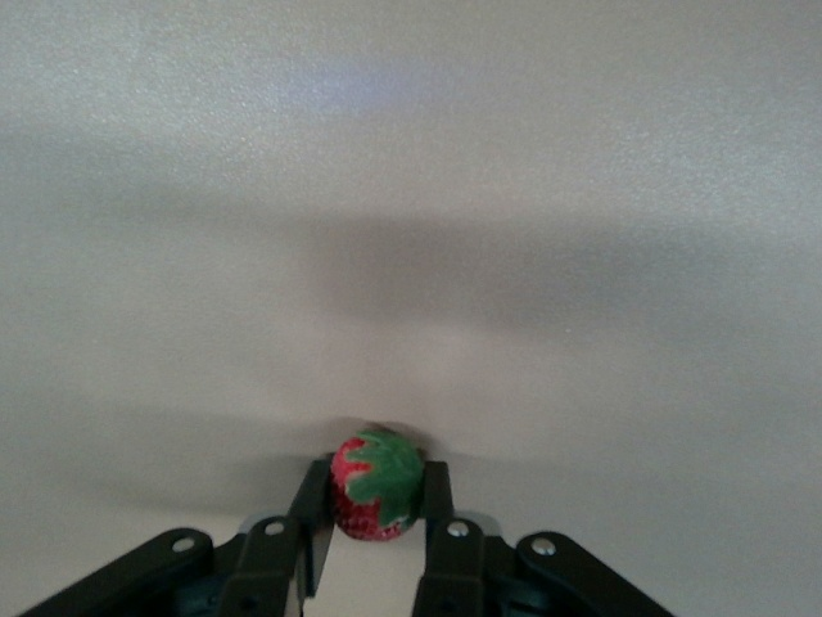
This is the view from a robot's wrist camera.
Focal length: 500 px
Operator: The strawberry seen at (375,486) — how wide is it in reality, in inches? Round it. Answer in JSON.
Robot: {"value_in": 1}
